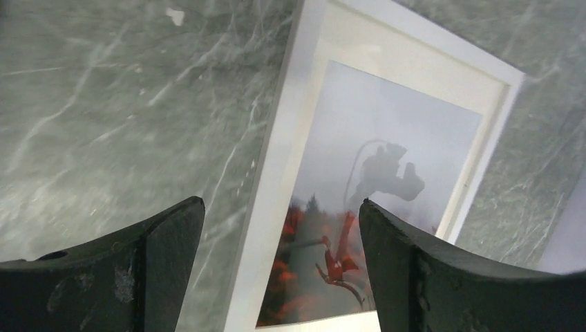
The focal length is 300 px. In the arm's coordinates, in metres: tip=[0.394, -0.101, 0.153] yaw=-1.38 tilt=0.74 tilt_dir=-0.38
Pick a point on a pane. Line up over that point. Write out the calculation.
Pane: pixel (389, 141)
Going straight down, the gripper lands at: (218, 149)
Offset right in the picture ≈ 0.197 m
Offset up in the picture ≈ -0.007 m, ignoring height (the point only appears above the landing spot because of the viewpoint)
Picture right, in the arm's axes = (cos(yaw), sin(yaw)) = (cos(-1.38), sin(-1.38)) = (0.190, -0.982)
Picture up, in the arm's axes = (-sin(yaw), cos(yaw)) = (0.982, 0.190)
Move = offset right × picture right + offset up × picture up = 0.197 × (0.190, -0.982) + (-0.007) × (0.982, 0.190) = (0.031, -0.195) m
New position = tip + move = (0.394, -0.101) + (0.031, -0.195) = (0.425, -0.296) m
Length of the move = √(0.031² + (-0.195)²) = 0.197 m
Lined up before moving (within 0.02 m)? 0.197 ≥ 0.02, so no
